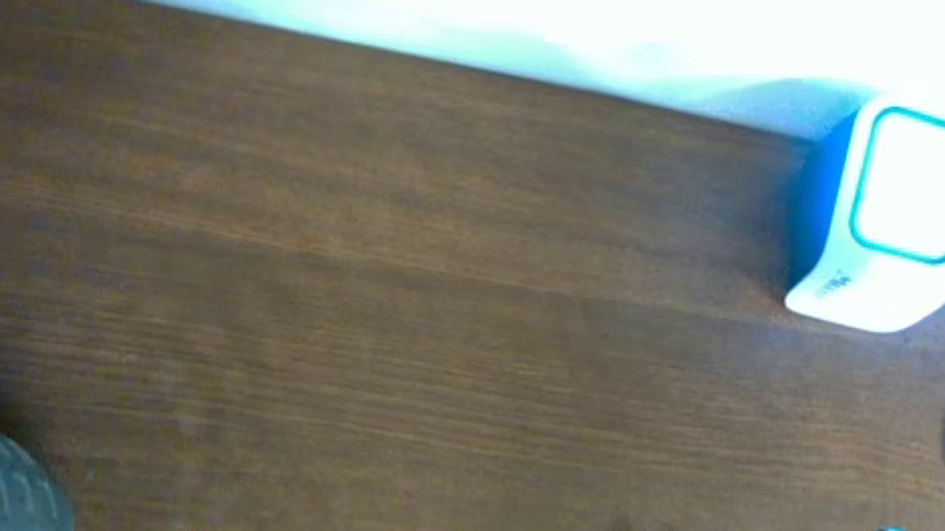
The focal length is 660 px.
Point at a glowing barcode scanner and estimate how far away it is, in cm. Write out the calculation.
Location: (877, 218)
Opposite edges: (854, 325), (912, 110)
Span in the image = √((912 - 854)² + (325 - 110)²) = 223 px
True span ≈ 13.5 cm
Distance = focal length × true span / span in the image = 660 × 13.5 / 223 = 40.0 cm
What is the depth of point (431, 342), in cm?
38.4
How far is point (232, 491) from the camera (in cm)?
34.3
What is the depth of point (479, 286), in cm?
39.9
